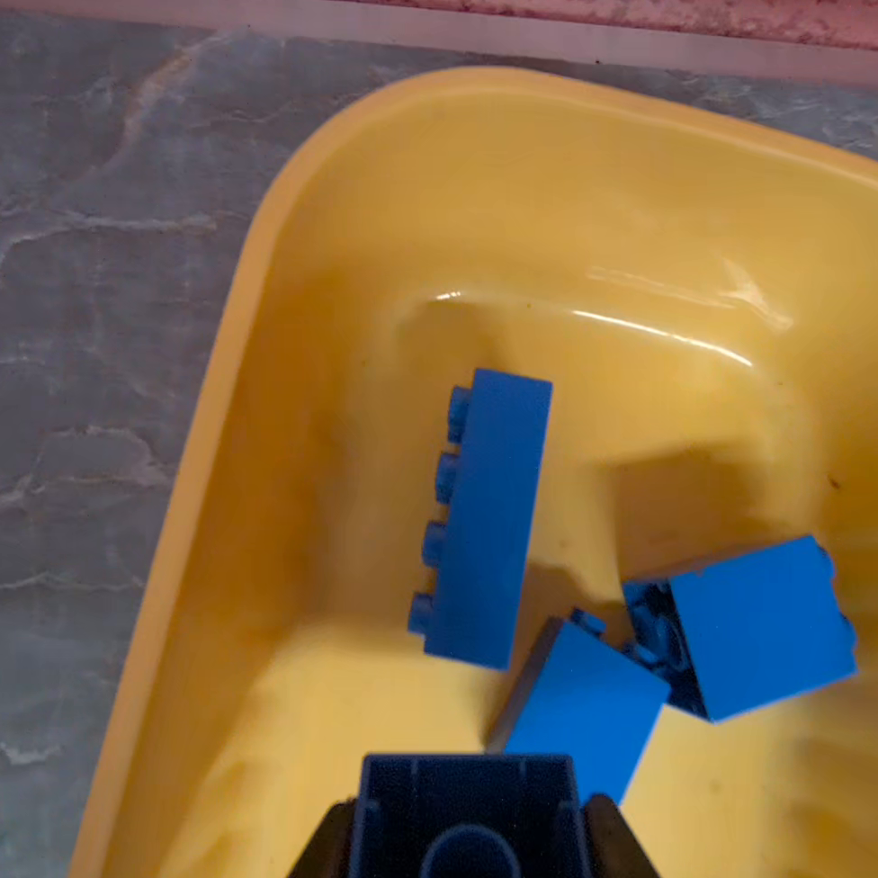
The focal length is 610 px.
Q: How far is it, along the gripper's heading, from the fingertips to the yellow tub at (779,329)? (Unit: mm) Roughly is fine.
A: Around 106 mm
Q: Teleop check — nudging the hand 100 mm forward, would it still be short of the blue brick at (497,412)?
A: No
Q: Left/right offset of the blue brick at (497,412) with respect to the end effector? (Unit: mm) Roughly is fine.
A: 8 mm right
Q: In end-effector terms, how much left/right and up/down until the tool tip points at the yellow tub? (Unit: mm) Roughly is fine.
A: 88 mm right, then 48 mm up
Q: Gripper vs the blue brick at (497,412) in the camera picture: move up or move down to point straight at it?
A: Up
